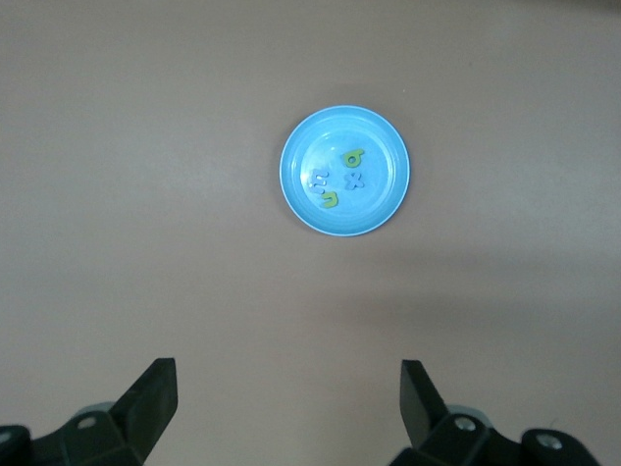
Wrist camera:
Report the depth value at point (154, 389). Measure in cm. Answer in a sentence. The depth is 12.9 centimetres.
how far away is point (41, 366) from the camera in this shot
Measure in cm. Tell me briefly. 64.7 centimetres from the camera.
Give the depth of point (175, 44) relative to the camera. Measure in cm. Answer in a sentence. Point (175, 44) sits about 60.5 centimetres away.
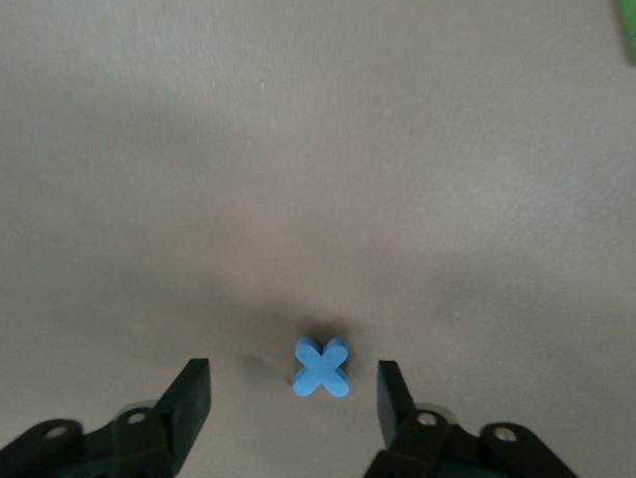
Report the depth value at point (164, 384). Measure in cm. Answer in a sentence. The depth is 17.9 centimetres.
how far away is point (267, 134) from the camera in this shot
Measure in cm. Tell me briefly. 16.0 centimetres from the camera.
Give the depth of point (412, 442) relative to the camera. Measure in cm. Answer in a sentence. Point (412, 442) sits about 10.0 centimetres away.
